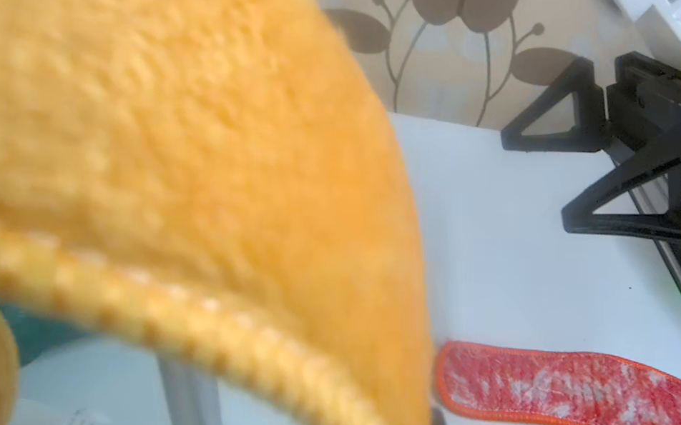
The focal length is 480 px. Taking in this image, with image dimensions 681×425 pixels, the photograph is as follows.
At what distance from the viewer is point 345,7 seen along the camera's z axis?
0.659m

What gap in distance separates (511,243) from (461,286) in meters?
0.088

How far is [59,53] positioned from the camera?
4.7 centimetres

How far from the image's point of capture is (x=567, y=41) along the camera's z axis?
0.634m

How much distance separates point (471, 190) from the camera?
0.556 m

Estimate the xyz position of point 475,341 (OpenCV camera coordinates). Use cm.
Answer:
(11.9, 10.3, 41.4)

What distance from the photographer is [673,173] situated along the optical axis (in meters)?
0.226

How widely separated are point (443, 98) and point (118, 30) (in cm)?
71.6

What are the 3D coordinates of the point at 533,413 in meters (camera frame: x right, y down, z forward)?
(0.150, 0.143, 0.366)

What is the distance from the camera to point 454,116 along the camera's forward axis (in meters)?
0.739

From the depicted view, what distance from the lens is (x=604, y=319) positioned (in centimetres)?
43.8

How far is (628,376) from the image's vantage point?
15.35 inches

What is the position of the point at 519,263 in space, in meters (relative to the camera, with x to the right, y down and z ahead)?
(0.187, 0.049, 0.481)

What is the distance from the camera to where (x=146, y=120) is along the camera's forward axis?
4.9cm

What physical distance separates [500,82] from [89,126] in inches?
28.32
